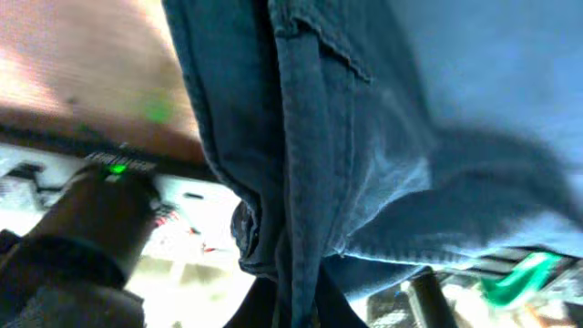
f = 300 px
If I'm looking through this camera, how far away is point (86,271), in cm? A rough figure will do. Looks like 17 centimeters.
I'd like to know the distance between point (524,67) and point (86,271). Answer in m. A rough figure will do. It comes to 0.29 meters.
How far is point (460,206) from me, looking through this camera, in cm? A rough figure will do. Point (460,206) sits about 23 centimeters away.
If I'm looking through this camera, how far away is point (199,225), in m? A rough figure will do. It's roughly 0.22 meters from the lens.
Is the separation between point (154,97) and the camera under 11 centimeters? Nope
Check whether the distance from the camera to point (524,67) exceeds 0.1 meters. Yep
